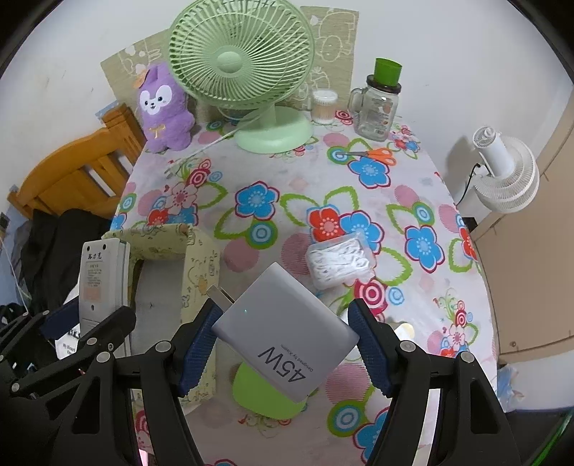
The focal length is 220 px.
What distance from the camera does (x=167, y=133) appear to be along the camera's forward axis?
15.56 inches

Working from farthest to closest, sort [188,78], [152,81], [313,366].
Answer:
[152,81] → [188,78] → [313,366]

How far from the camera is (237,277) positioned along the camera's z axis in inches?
11.99

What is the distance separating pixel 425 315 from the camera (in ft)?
0.863

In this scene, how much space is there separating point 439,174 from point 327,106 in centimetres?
28.9

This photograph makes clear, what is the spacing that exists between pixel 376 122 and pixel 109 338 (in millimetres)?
515

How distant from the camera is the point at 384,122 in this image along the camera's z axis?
1.218ft

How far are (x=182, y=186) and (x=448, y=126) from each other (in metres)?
0.797

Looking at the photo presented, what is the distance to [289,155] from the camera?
41.0 centimetres

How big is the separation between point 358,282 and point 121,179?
0.754m

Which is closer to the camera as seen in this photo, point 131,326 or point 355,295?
point 131,326

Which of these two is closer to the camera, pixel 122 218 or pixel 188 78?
pixel 188 78

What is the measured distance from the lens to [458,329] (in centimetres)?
24.6

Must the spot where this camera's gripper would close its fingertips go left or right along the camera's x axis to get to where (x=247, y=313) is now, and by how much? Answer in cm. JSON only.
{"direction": "left", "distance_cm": 1.8}

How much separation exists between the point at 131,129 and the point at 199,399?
60.3cm

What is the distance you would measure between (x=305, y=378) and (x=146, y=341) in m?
0.283

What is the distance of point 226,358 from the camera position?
25.6cm

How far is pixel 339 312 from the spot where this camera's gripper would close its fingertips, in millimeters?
172

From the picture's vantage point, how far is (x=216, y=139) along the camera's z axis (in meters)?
0.451

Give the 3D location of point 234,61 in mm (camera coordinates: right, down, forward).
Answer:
(-65, -237, 206)

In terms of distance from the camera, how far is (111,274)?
115 millimetres

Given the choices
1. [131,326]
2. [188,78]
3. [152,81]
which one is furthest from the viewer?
[152,81]

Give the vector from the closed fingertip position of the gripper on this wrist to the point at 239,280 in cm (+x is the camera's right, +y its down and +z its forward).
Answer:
(-6.5, 1.2, 17.3)

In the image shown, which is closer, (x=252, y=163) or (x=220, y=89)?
(x=220, y=89)

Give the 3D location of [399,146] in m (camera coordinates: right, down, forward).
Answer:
(0.262, -0.227, 0.420)

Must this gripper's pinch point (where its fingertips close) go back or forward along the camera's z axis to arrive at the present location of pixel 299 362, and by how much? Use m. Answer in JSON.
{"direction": "back", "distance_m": 0.041}

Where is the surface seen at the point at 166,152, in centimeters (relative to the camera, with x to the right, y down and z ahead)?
(-29.0, -22.6, 44.9)
